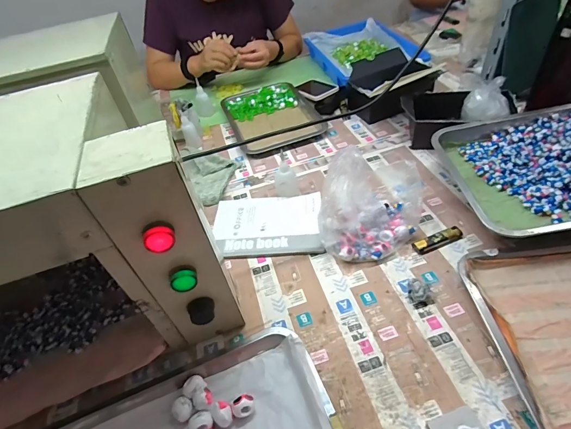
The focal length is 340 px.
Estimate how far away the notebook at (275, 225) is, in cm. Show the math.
Edges: (212, 230), (317, 223)
Actual size ≈ 19.0 cm
Size in pixels = √((317 - 212)² + (230 - 223)²) = 105 px
Distance = focal length · actual size / size in pixels = 340 · 19.0 / 105 = 61.5 cm
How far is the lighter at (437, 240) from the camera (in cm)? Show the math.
Edges: (414, 250), (461, 230)
Actual size ≈ 8.0 cm
Size in pixels = √((461 - 414)² + (250 - 230)²) = 51 px
Distance = focal length · actual size / size in pixels = 340 · 8.0 / 51 = 53.3 cm
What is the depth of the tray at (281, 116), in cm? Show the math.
Edges: (232, 129), (312, 104)
Actual size ≈ 21.6 cm
Size in pixels = √((312 - 232)² + (129 - 104)²) = 84 px
Distance = focal length · actual size / size in pixels = 340 · 21.6 / 84 = 87.4 cm
